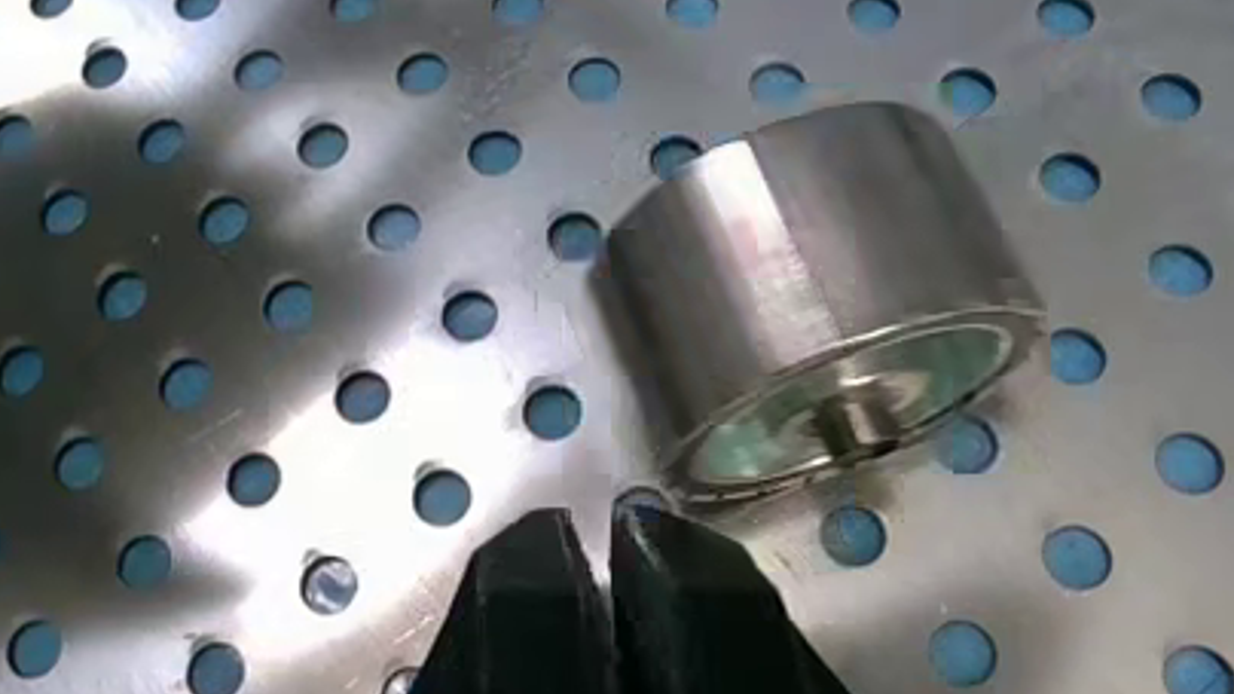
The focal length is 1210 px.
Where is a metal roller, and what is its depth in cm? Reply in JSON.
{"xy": [820, 288], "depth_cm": 9.8}
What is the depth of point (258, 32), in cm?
15.7
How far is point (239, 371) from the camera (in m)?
0.140
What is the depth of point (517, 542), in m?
0.095
